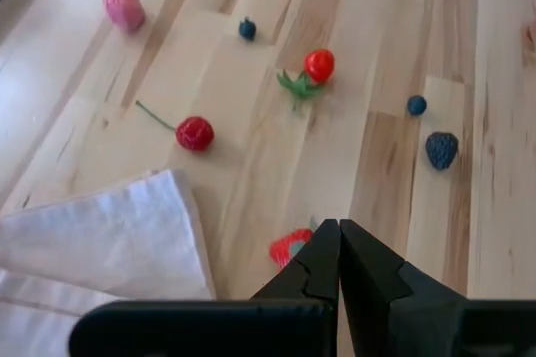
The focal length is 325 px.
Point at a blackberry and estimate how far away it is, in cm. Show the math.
Location: (441, 149)
Edge pixels: (439, 169), (443, 133)
Size in pixels = sqrt((443 - 439)^2 + (169 - 133)^2) = 36 px
True size: about 2.6 cm
Depth = focal length * true size / size in pixels = 325 * 2.6 / 36 = 23.5 cm
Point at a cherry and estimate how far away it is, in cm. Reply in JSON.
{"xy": [195, 134], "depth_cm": 22.4}
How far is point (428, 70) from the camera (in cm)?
28.3
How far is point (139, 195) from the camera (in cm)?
20.9
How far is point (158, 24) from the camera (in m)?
0.276
